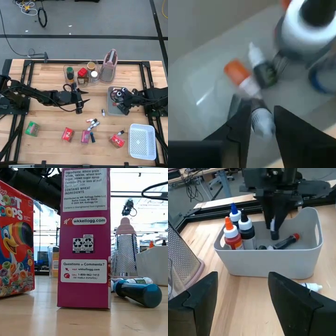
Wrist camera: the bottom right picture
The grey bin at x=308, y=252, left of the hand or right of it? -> Looks like right.
